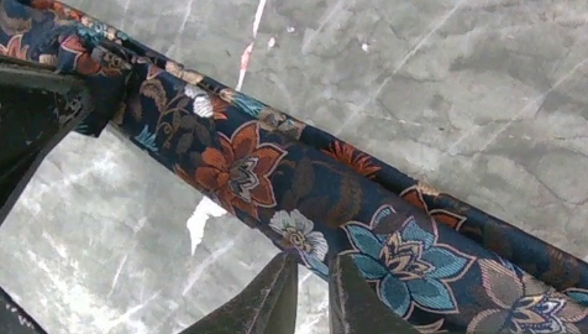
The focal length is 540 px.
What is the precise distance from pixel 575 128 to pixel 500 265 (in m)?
0.041

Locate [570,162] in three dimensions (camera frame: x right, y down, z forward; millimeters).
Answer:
(73, -1, 137)

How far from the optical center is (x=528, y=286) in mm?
133

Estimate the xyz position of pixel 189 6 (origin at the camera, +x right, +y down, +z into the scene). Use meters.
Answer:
(-0.039, -0.060, 0.208)

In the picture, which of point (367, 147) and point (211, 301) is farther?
point (211, 301)

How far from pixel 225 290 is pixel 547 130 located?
0.135m

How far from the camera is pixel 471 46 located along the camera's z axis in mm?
150

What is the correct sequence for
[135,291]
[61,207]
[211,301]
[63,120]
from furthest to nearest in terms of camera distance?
[61,207], [135,291], [211,301], [63,120]

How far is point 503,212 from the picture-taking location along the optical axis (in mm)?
149

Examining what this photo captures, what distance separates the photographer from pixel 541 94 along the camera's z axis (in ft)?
0.459

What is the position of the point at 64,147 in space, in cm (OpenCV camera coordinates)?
(-10.9, -0.9, 26.6)

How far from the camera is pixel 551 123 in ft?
0.457

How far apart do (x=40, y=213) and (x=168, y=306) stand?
0.098 m

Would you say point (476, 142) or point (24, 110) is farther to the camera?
point (24, 110)

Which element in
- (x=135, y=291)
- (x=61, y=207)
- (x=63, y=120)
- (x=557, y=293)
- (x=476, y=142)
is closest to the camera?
(x=557, y=293)

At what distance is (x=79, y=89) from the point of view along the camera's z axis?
19.9 centimetres

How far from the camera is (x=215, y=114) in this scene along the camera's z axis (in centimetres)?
19.1

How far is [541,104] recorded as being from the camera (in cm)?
14.0

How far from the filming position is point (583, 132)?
13.5cm

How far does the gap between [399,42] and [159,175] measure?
0.387 ft

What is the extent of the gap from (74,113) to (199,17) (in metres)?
0.057

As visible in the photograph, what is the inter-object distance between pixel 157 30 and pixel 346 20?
8.6cm

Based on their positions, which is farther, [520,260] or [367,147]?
[367,147]
